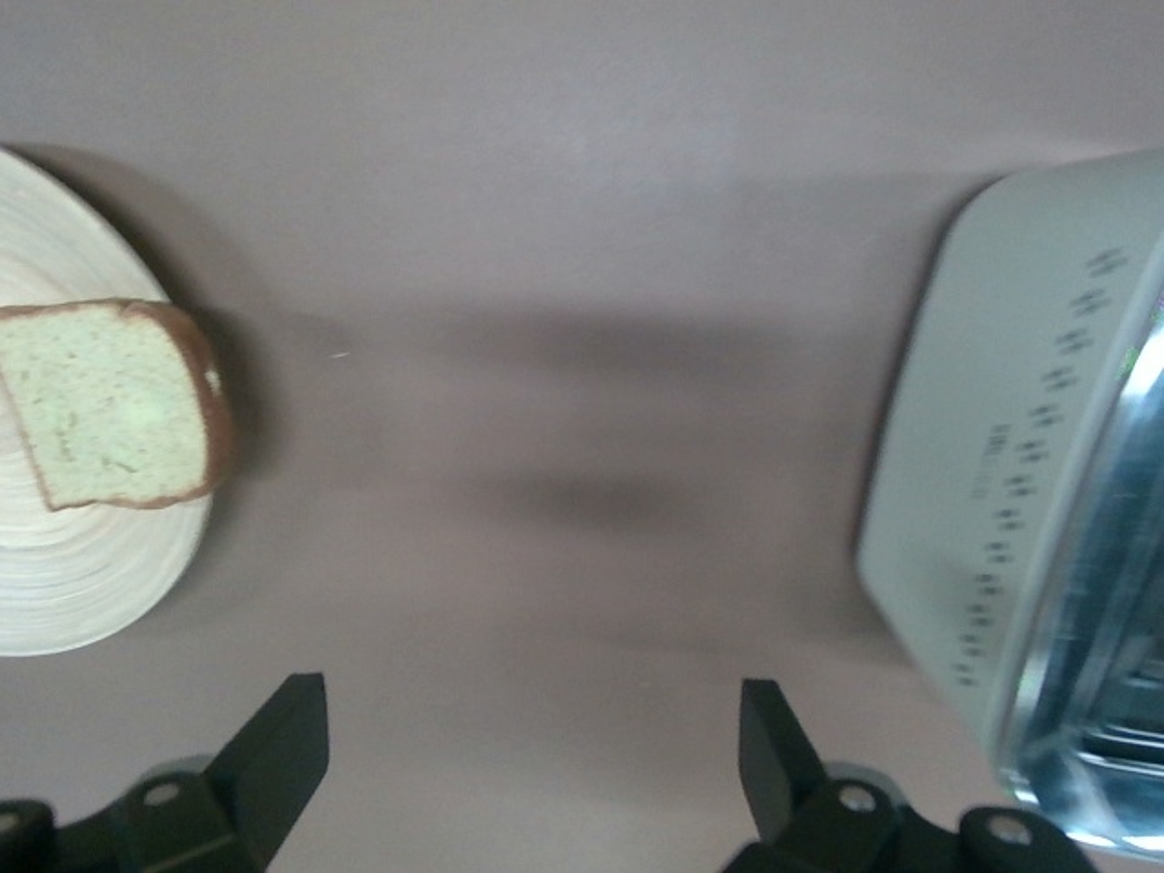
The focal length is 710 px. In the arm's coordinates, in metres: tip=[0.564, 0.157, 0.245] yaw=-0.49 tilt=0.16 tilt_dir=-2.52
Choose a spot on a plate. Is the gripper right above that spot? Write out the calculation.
Plate: pixel (86, 571)
Spot straight below the gripper: (594, 430)
Offset right in the picture ≈ -0.308 m
Offset up in the picture ≈ -0.083 m
Picture right, in the arm's axes = (cos(yaw), sin(yaw)) = (cos(-0.49), sin(-0.49)) = (0.882, -0.471)
Picture up, in the arm's axes = (-sin(yaw), cos(yaw)) = (0.471, 0.882)
Move = offset right × picture right + offset up × picture up = -0.308 × (0.882, -0.471) + (-0.083) × (0.471, 0.882) = (-0.311, 0.072) m
Goal = tip + move = (0.564, 0.157) + (-0.311, 0.072) = (0.253, 0.229) m
Distance to move = √((-0.311)² + 0.072²) = 0.319 m
Lined up (within 0.02 m)? 0.319 ≥ 0.02, so no
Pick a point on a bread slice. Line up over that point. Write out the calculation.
Bread slice: pixel (111, 381)
Spot straight below the gripper: (594, 430)
Offset right in the picture ≈ -0.242 m
Offset up in the picture ≈ 0.040 m
Picture right, in the arm's axes = (cos(yaw), sin(yaw)) = (cos(-0.49), sin(-0.49)) = (0.882, -0.471)
Picture up, in the arm's axes = (-sin(yaw), cos(yaw)) = (0.471, 0.882)
Move = offset right × picture right + offset up × picture up = -0.242 × (0.882, -0.471) + 0.040 × (0.471, 0.882) = (-0.195, 0.149) m
Goal = tip + move = (0.564, 0.157) + (-0.195, 0.149) = (0.369, 0.306) m
Distance to move = √((-0.195)² + 0.149²) = 0.245 m
Lined up already (within 0.02 m)? 0.245 ≥ 0.02, so no
